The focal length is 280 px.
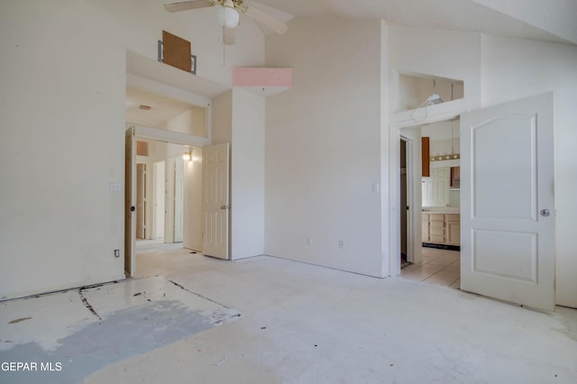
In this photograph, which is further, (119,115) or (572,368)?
(119,115)

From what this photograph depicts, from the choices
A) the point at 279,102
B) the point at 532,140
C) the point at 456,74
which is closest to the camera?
the point at 532,140

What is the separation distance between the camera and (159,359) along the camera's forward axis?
186 cm

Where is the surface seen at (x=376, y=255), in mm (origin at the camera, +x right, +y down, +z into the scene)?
(1220, 882, 3832)

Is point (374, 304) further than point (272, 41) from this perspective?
No

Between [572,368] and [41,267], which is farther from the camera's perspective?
[41,267]

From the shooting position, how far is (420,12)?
320cm

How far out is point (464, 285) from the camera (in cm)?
321

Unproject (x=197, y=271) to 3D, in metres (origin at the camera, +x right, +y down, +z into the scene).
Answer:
(-1.37, 1.20, 4.17)

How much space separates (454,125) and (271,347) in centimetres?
642

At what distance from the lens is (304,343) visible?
2059mm

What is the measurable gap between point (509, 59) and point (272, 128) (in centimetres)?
358

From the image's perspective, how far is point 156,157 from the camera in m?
7.52

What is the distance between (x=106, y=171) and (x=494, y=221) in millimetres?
4680

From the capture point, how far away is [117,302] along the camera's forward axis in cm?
291

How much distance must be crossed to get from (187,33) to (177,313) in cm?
404

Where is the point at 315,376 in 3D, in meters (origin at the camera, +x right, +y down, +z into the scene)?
(0.17, 1.12, 1.68)

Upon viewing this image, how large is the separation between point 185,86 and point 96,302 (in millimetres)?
3635

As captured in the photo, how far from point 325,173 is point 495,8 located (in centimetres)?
273

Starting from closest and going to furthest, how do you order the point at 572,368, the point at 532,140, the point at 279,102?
the point at 572,368 < the point at 532,140 < the point at 279,102

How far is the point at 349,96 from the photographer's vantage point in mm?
4180

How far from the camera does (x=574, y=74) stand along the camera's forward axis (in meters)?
2.72

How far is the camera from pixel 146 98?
5.52 meters
